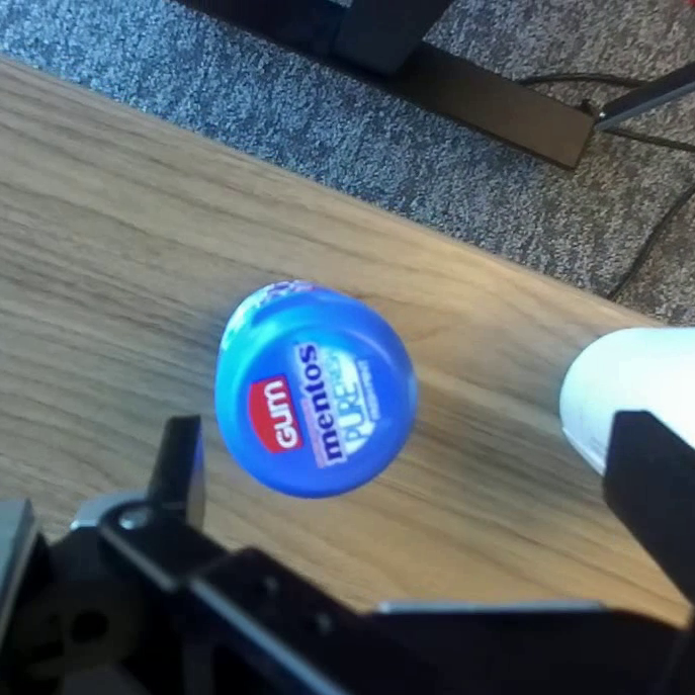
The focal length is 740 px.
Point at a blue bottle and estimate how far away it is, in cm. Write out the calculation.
Location: (318, 391)
Endpoints: (218, 360), (411, 427)
Size in the image = sqrt((411 - 218)**2 + (427 - 360)**2) = 204 px
Actual size ~ 5.2 cm
Depth = focal length * actual size / size in the image = 740 * 5.2 / 204 = 18.9 cm
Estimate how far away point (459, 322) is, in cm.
29.2
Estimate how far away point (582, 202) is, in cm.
101.1
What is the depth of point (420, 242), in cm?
28.8
